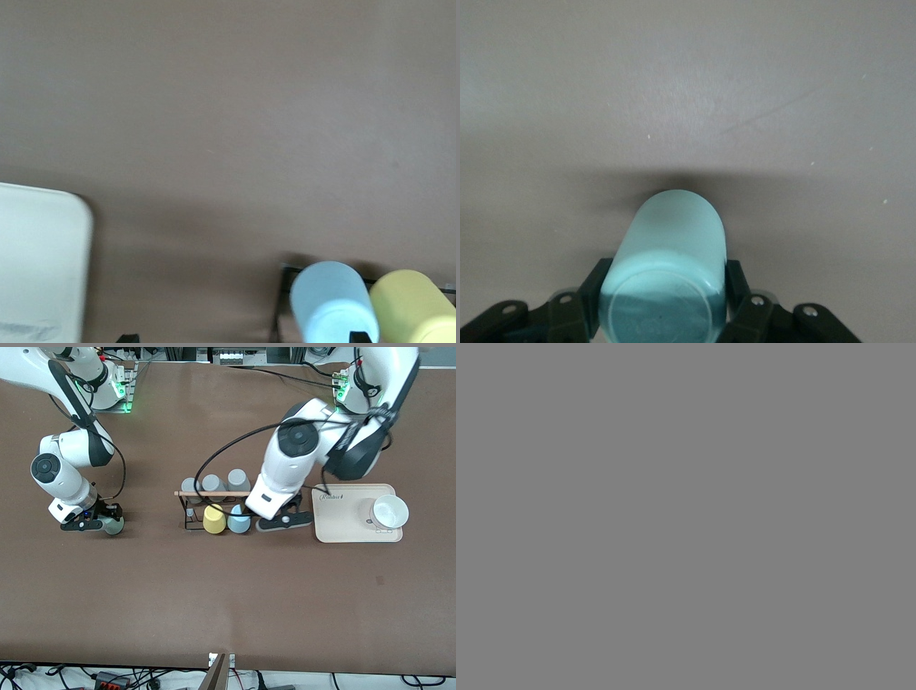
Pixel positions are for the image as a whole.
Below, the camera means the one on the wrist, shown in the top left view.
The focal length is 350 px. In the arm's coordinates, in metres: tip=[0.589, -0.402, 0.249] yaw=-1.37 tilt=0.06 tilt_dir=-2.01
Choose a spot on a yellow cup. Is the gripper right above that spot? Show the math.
Yellow cup: pixel (421, 326)
Where the gripper would land: (251, 232)
Offset right in the image ≈ 0.132 m
Offset up in the image ≈ -0.044 m
Image right, in the arm's axes = (cos(yaw), sin(yaw)) = (cos(-1.37), sin(-1.37)) = (0.199, -0.980)
Image up, in the arm's axes = (-sin(yaw), cos(yaw)) = (0.980, 0.199)
Move = offset right × image right + offset up × image up = 0.132 × (0.199, -0.980) + (-0.044) × (0.980, 0.199) = (-0.017, -0.138) m
New position = tip + move = (0.589, -0.402) + (-0.017, -0.138) = (0.572, -0.540) m
Length of the move = √((-0.017)² + (-0.138)²) = 0.139 m
Lined up (within 0.02 m)? 0.139 ≥ 0.02, so no
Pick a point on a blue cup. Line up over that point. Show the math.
Blue cup: pixel (331, 313)
Where the gripper would land: (251, 232)
Offset right in the image ≈ 0.064 m
Offset up in the image ≈ -0.036 m
Image right, in the arm's axes = (cos(yaw), sin(yaw)) = (cos(-1.37), sin(-1.37)) = (0.199, -0.980)
Image up, in the arm's axes = (-sin(yaw), cos(yaw)) = (0.980, 0.199)
Move = offset right × image right + offset up × image up = 0.064 × (0.199, -0.980) + (-0.036) × (0.980, 0.199) = (-0.023, -0.070) m
New position = tip + move = (0.589, -0.402) + (-0.023, -0.070) = (0.566, -0.472) m
Length of the move = √((-0.023)² + (-0.070)²) = 0.074 m
Lined up before the move (within 0.02 m)? 0.074 ≥ 0.02, so no
